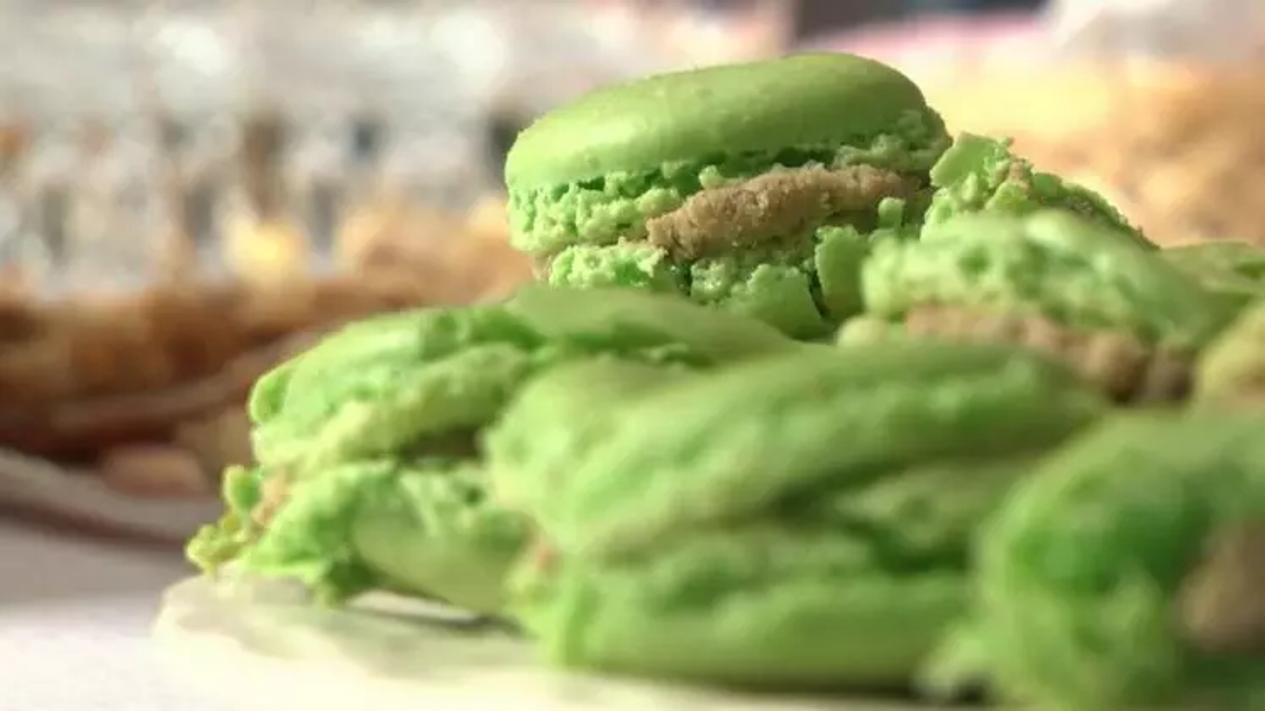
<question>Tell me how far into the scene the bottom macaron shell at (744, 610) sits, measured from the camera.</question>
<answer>8.6 inches.</answer>
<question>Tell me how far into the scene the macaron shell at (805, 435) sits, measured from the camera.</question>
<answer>8.6 inches.</answer>
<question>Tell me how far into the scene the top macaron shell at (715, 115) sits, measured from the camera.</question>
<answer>11.3 inches.</answer>
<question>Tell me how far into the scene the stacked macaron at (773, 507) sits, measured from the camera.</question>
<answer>8.8 inches.</answer>
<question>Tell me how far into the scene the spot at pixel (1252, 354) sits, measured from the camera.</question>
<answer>8.9 inches.</answer>
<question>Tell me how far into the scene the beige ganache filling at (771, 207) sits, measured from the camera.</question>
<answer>11.3 inches.</answer>
